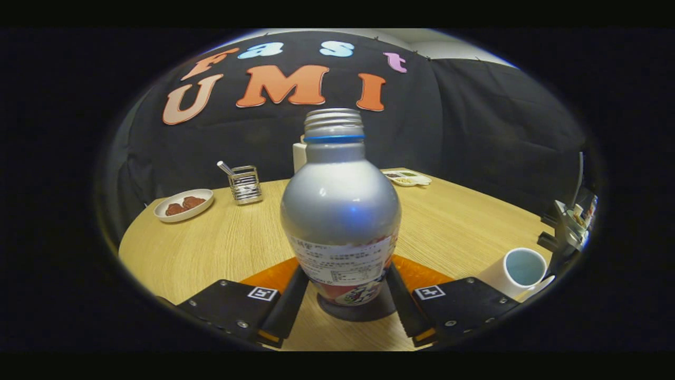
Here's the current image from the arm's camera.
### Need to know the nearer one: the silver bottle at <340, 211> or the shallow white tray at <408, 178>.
The silver bottle sits closer.

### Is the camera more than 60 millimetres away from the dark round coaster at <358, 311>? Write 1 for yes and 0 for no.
1

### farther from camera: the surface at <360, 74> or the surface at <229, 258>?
The surface at <360, 74>, I'd say.

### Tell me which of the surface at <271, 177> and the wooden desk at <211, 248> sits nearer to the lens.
The wooden desk at <211, 248> is in front.

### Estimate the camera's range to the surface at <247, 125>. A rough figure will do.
It's about 472 millimetres away.

